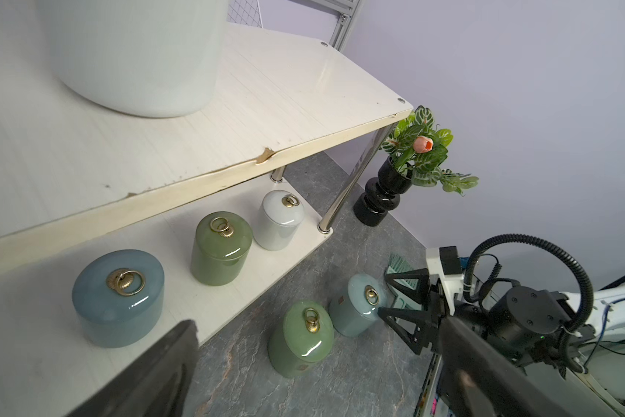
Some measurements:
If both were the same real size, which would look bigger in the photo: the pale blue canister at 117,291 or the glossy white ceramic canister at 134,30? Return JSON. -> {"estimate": "the glossy white ceramic canister"}
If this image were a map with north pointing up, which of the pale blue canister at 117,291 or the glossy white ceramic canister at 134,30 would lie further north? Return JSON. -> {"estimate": "the glossy white ceramic canister"}
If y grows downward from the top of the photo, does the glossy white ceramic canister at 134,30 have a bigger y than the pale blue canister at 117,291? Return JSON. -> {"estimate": "no"}
